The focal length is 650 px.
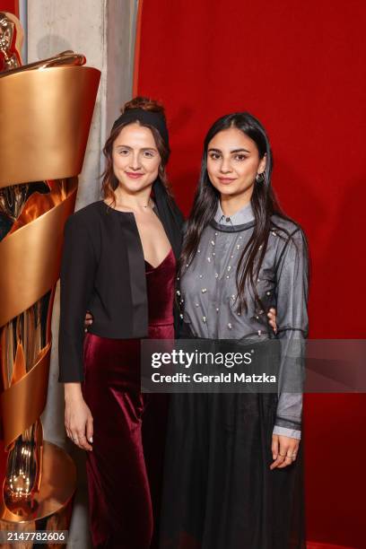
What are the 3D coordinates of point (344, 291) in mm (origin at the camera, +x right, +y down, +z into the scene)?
(561, 61, 2268)

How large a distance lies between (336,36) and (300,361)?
1182mm

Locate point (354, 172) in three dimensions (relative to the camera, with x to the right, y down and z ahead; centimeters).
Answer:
(58, -34, 218)

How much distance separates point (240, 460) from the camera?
1.55 meters

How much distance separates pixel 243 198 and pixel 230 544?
0.84m

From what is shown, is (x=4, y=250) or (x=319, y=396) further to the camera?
(x=319, y=396)

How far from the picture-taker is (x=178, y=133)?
2299 mm

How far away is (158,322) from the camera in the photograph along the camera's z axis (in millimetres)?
1653

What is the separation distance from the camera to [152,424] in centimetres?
172

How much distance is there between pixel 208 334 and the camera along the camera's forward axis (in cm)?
158

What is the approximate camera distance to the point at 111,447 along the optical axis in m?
1.66

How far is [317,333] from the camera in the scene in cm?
231

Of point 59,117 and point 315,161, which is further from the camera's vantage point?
point 315,161

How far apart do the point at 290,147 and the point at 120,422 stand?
1.11 metres

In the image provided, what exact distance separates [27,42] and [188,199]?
2.46 feet

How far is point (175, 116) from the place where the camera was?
7.43 feet

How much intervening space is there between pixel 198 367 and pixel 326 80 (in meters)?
1.11

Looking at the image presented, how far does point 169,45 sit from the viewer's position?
7.34ft

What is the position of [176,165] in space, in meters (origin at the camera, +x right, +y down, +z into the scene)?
(-0.02, -0.39, 2.33)

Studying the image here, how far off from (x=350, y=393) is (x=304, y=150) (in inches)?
34.6
